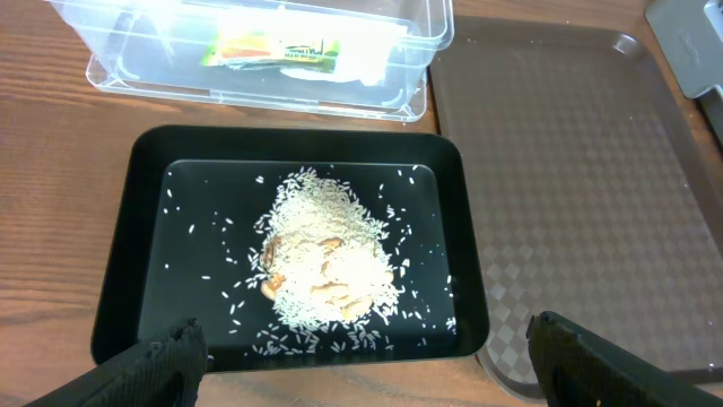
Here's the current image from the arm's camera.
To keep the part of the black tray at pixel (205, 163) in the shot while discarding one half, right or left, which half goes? right
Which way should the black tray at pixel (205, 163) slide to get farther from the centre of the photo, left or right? left
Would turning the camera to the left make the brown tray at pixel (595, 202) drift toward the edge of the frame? yes
